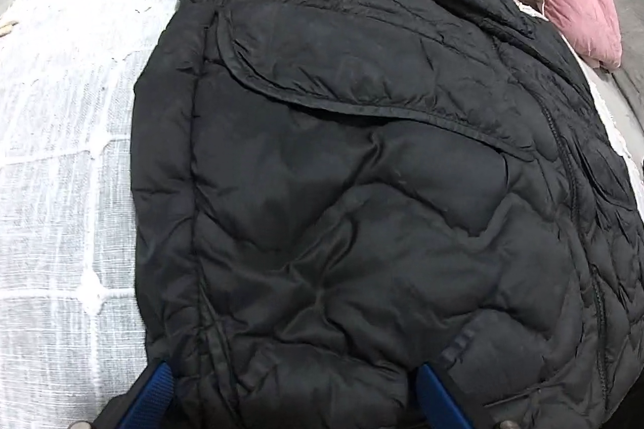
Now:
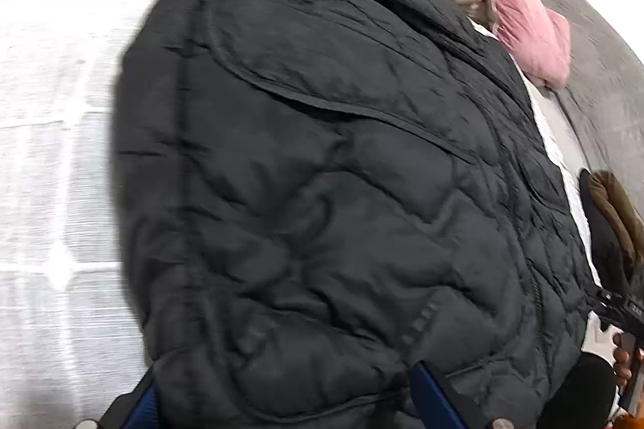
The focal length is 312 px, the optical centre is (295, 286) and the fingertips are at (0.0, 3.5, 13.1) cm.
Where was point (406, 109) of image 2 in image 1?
[448, 106]
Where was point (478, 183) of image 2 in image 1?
[535, 183]
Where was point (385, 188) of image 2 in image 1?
[423, 198]
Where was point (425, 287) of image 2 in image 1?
[462, 313]
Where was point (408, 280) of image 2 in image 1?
[441, 306]
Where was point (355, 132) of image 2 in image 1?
[387, 138]
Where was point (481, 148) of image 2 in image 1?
[538, 142]
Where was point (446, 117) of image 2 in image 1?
[495, 111]
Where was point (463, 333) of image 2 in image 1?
[504, 361]
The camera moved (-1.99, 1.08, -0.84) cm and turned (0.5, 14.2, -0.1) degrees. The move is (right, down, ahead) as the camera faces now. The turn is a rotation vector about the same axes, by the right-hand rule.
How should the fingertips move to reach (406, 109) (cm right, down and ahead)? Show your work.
Match in image 1: (448, 106)
Lens distortion: too large to triangulate
Estimated depth ~ 17.0 cm
Right of the camera ~ 7.2 cm
Down from the camera ~ -11.5 cm
From the fingertips = (right, down, depth) - fingertips = (7.2, -11.5, 17.0) - (0.0, 3.5, 13.1) = (7.2, -15.0, 3.9) cm
Between the fingers? no
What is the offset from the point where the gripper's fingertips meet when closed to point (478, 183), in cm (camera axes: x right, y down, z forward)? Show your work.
Match in image 1: (535, 183)
Lens distortion: too large to triangulate
Estimated depth ~ 19.7 cm
Right of the camera ~ 13.9 cm
Down from the camera ~ -7.7 cm
From the fingertips = (right, down, depth) - fingertips = (13.9, -7.7, 19.7) - (0.0, 3.5, 13.1) = (13.9, -11.2, 6.6) cm
Between the fingers? no
